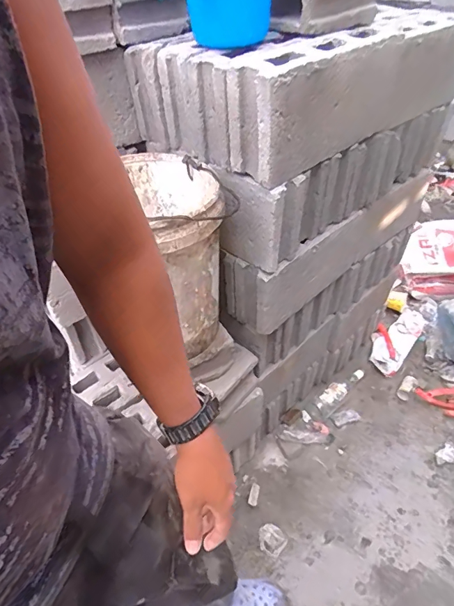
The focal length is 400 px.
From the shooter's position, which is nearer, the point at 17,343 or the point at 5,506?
the point at 17,343

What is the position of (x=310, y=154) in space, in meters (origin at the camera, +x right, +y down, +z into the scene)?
(0.159, -0.281, 0.764)

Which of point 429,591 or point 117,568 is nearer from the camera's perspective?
point 117,568

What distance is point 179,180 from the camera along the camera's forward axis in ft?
2.872

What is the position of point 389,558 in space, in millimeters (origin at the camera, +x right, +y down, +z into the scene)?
(457, 718, 1137)

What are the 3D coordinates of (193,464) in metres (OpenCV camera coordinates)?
(-0.039, 0.186, 0.467)

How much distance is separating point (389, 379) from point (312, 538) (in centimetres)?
66.7

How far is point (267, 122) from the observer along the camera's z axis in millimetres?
650

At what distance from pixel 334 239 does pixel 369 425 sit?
75.5 centimetres

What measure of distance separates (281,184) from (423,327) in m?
1.277

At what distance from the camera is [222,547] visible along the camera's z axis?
663mm

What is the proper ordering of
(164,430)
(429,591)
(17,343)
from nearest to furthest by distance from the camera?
(17,343) < (164,430) < (429,591)

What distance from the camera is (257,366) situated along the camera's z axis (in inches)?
43.06

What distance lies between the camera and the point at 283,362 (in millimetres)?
1230

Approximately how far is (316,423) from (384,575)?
466mm

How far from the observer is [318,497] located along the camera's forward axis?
4.177 feet

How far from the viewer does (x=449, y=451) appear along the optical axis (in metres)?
1.326

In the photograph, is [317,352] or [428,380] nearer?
[317,352]

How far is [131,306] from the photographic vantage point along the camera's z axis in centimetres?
38.3

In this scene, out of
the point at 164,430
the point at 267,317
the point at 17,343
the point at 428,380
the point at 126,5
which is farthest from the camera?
the point at 428,380

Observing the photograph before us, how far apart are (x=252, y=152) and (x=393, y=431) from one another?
112.7cm

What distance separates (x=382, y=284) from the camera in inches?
55.40

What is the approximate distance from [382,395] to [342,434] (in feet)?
0.774
